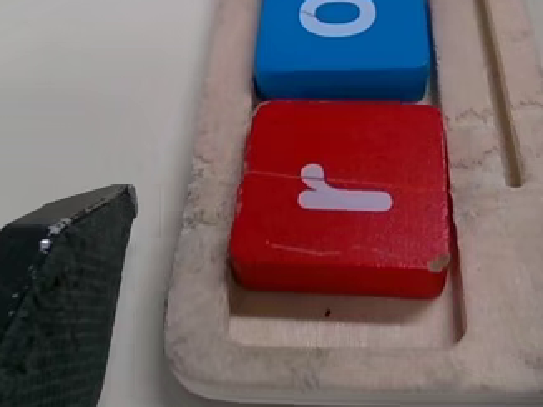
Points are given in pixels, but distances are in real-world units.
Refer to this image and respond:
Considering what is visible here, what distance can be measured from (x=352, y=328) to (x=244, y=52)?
5.2 cm

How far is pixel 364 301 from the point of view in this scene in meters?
0.086

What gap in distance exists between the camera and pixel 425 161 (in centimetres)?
9.1

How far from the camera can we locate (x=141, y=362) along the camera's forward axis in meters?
0.086

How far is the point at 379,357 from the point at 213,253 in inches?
1.01

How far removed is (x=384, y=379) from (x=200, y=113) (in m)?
0.050

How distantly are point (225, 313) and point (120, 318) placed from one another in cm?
1.5

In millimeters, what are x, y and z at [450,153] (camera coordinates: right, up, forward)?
(26, 7, 95)

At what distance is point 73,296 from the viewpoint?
0.080 m

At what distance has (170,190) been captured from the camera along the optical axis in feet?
0.326

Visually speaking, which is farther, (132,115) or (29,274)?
(132,115)

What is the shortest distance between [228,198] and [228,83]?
23mm

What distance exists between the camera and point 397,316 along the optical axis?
0.277 ft

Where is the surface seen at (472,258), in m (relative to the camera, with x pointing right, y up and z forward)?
(0.026, -0.007, 0.085)

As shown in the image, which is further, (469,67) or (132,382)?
(469,67)

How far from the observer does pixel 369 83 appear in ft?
0.336

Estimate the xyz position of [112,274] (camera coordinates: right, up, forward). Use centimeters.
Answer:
(-2.2, -1.0, 9.1)

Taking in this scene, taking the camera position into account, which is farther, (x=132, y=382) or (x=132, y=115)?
(x=132, y=115)

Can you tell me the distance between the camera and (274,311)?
86 mm

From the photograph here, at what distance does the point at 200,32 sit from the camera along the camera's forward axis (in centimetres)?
11.9
